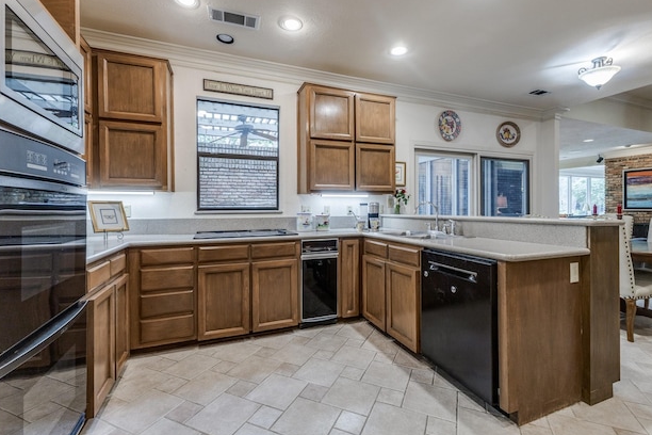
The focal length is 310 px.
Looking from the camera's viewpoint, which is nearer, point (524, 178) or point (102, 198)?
point (102, 198)

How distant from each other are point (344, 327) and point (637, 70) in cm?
450

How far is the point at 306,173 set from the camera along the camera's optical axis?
3352mm

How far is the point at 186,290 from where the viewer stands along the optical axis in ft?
8.57

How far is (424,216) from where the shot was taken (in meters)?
3.17

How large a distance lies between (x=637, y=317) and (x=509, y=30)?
3266 mm

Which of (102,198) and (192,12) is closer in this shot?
(192,12)

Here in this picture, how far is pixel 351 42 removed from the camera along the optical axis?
2.96 m

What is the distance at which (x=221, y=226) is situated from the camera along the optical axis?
10.9 feet

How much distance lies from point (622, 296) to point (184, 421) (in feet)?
11.5

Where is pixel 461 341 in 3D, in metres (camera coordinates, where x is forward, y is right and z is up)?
(1.94, 0.85, -0.77)

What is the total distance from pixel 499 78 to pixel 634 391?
3.39 metres

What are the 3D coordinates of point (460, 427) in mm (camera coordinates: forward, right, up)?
(1674, 724, -1122)

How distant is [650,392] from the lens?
6.36 ft

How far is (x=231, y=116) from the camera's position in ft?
11.1

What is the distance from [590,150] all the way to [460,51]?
21.9 ft

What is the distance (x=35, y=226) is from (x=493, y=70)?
169 inches

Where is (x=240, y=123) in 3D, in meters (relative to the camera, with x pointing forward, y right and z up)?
(3.42, -0.94, 1.03)

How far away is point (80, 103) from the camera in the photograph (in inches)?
63.3

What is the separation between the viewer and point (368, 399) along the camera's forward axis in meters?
1.94

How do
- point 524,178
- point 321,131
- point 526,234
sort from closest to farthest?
1. point 526,234
2. point 321,131
3. point 524,178

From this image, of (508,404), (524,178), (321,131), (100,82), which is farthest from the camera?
(524,178)
